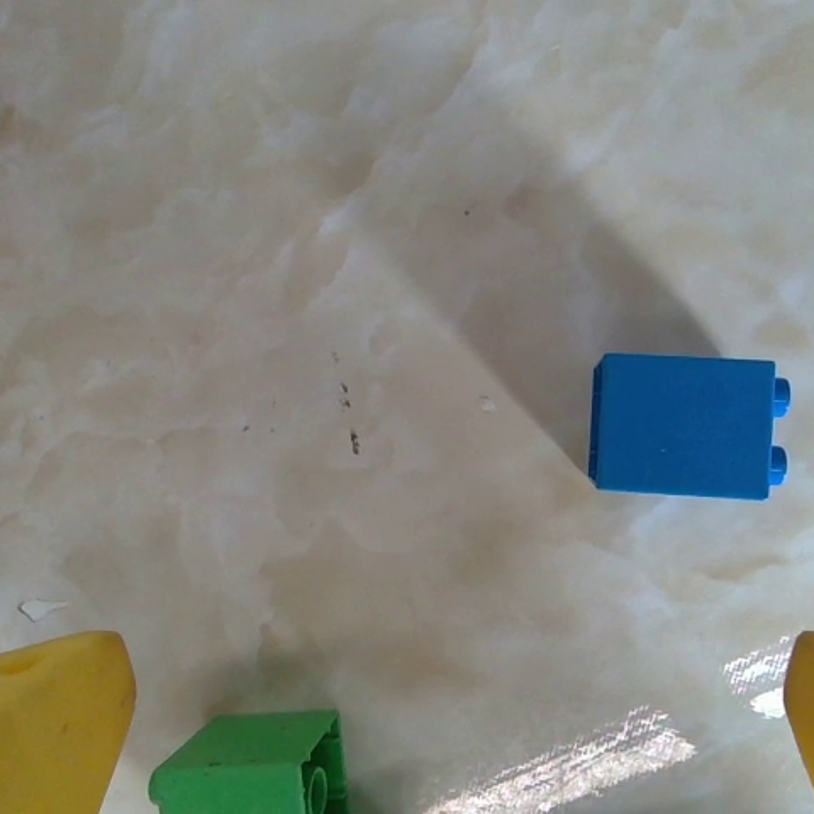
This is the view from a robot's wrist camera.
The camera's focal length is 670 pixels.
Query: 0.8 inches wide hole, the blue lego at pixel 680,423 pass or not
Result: no
